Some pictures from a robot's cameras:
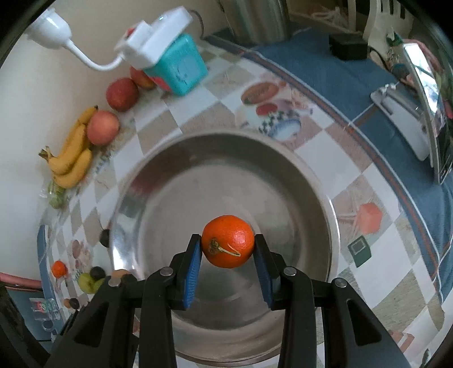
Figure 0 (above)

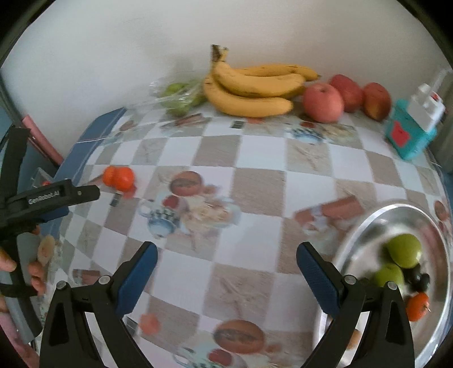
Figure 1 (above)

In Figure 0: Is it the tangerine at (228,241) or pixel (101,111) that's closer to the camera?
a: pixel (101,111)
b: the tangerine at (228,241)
b
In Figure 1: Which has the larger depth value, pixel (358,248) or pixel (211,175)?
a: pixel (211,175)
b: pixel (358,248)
a
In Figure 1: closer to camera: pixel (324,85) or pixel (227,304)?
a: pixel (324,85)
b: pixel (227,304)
b
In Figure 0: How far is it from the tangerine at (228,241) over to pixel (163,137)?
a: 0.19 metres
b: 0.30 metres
a
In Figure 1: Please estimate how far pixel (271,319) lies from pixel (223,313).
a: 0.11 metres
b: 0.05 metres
b
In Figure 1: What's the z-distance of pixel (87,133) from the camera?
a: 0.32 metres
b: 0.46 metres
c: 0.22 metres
b
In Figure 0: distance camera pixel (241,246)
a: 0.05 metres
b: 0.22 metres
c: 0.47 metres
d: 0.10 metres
d
